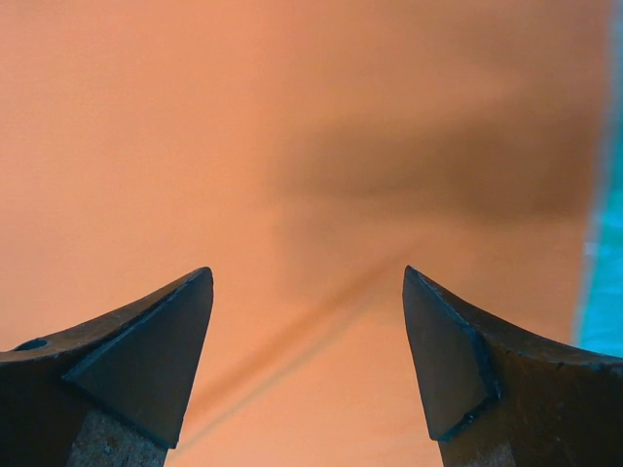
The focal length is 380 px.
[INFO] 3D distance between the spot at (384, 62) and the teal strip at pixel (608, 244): 5.5 inches
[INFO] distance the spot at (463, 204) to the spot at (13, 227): 9.9 inches
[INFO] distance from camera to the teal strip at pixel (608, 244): 7.3 inches
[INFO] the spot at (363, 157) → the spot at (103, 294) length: 7.0 inches
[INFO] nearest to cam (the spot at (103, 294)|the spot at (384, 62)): The spot at (384, 62)
